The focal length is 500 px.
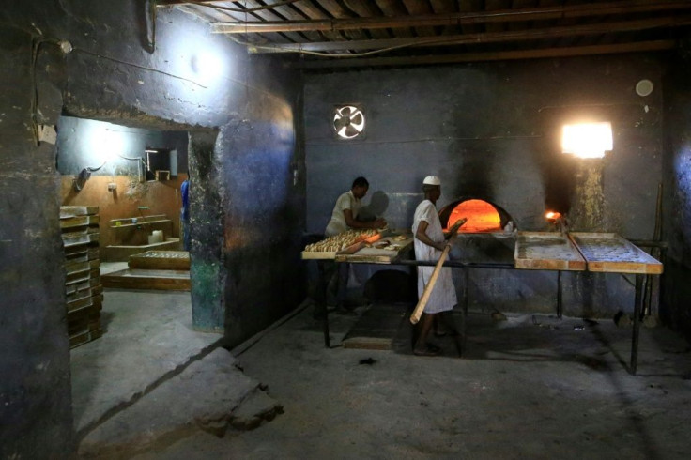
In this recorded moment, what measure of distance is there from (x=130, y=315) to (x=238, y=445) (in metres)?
3.63

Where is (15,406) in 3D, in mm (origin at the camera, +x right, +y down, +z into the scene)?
(-2214, 1181, 3355)

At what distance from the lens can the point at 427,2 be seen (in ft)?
17.7

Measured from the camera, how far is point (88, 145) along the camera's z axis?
10242 mm

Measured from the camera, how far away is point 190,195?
244 inches

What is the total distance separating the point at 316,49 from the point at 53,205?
4.20 m

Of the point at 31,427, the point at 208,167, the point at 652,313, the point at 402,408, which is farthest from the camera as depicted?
the point at 652,313

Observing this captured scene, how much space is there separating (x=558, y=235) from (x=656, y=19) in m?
2.92

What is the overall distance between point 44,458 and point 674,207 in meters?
7.84

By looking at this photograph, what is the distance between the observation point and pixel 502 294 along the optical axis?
8148mm

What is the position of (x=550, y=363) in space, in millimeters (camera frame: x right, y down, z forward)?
(2422, 1580, 5906)

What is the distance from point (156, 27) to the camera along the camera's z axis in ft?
16.0

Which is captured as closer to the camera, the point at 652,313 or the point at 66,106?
the point at 66,106

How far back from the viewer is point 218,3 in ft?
17.4

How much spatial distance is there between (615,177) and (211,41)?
6.10 m

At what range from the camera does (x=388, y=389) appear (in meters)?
5.34

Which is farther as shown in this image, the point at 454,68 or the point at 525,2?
the point at 454,68

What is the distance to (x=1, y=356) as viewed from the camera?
10.7 feet

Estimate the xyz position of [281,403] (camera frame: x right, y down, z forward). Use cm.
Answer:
(-64, 173, 499)

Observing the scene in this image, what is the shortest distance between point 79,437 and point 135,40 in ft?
11.3

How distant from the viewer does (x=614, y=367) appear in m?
5.73

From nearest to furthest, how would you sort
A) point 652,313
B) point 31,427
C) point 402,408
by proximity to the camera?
point 31,427 < point 402,408 < point 652,313
